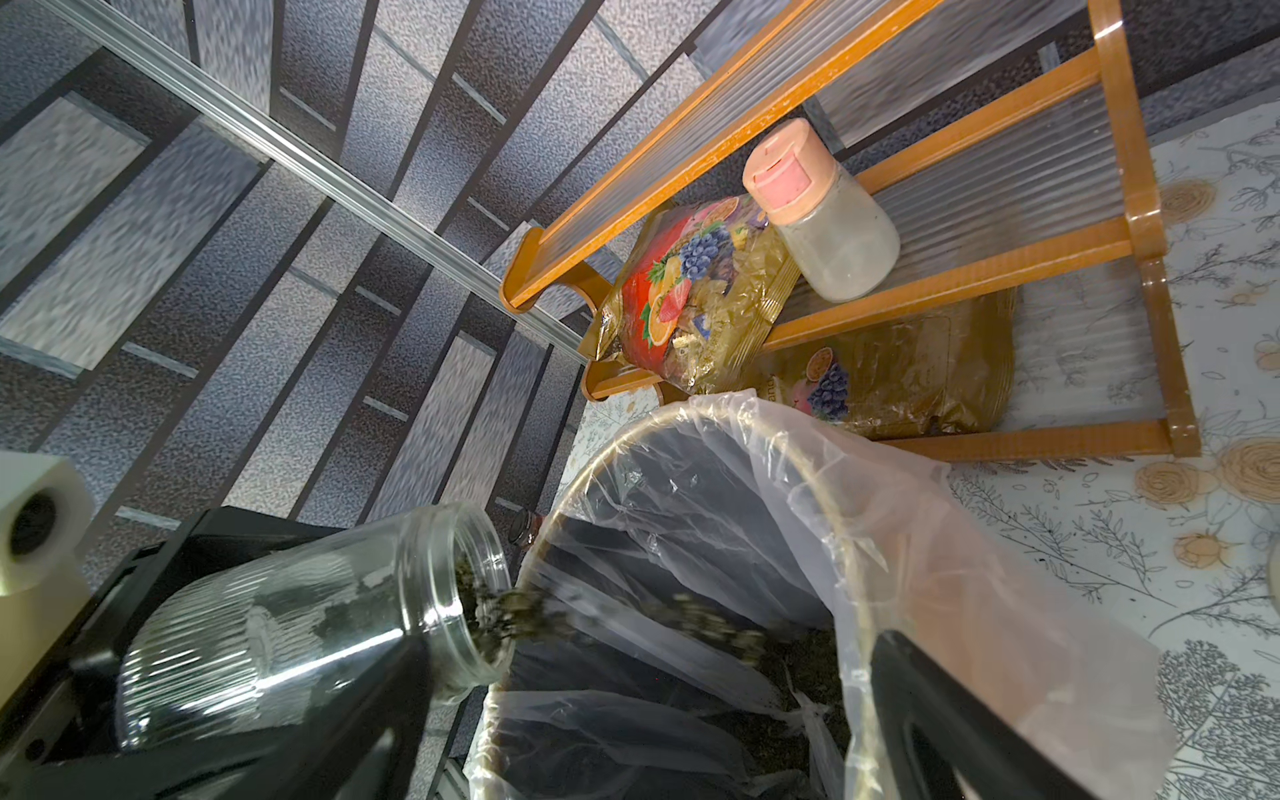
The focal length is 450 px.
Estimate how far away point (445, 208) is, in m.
0.734
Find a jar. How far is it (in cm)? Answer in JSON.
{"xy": [247, 651], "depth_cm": 15.2}
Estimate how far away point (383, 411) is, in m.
0.732
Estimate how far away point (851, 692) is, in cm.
12.2
